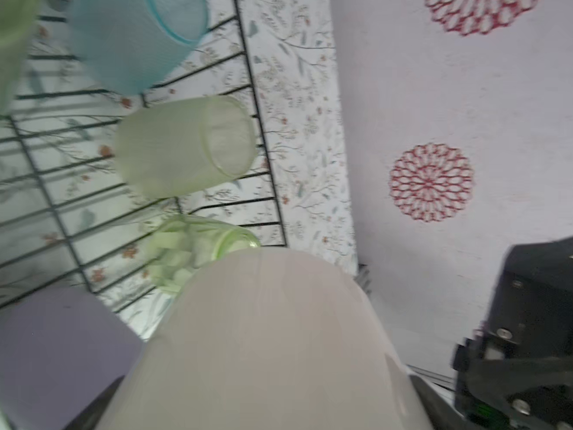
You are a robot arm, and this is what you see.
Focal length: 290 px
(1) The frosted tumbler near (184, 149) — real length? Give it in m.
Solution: It's about 0.124 meters long.
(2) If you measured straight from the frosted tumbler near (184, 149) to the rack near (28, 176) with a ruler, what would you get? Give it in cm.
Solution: Roughly 13.5 centimeters in a straight line.
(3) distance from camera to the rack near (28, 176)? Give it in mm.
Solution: About 235 millimeters from the camera.
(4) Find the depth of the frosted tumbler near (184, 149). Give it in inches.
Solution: 8.4 inches or so.
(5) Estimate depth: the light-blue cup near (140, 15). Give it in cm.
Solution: About 19.1 centimeters from the camera.
